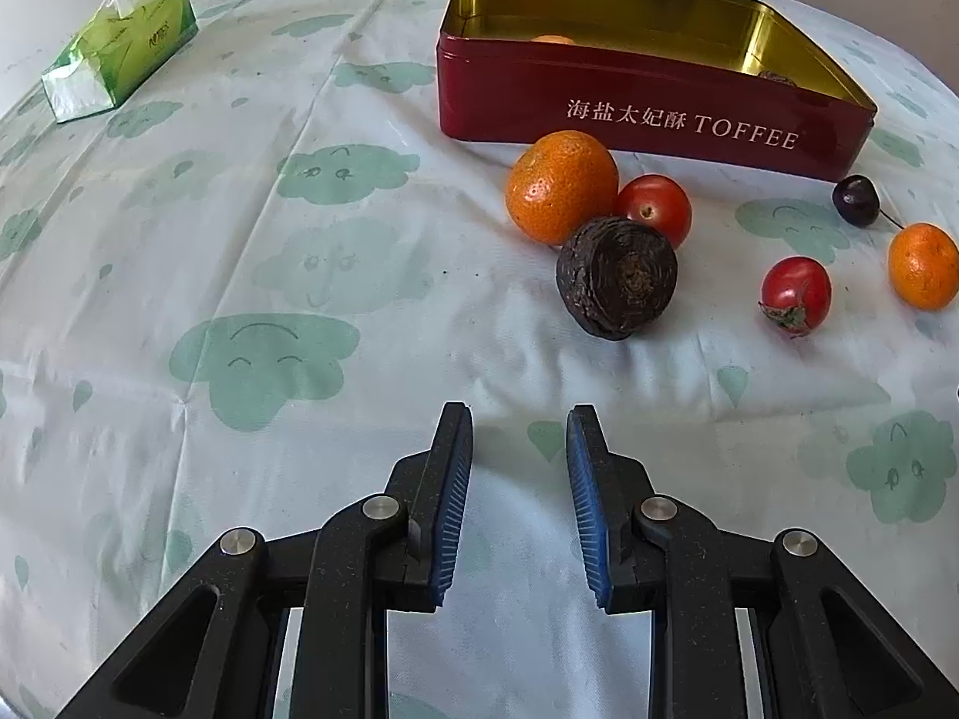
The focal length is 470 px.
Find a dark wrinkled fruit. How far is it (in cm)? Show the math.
Position in the image: (614, 268)
Endpoints: (584, 223), (648, 322)
Span in the image = sqrt((648 - 584)**2 + (322 - 223)**2) = 118 px
Real span ~ 3.6 cm
Distance = focal length * real span / span in the image = 470 * 3.6 / 118 = 14.3 cm
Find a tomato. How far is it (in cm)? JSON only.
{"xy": [657, 202], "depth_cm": 15.7}
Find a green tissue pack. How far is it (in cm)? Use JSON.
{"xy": [159, 31], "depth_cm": 26.4}
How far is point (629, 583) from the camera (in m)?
0.061
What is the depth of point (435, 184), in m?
0.195
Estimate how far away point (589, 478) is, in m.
0.084
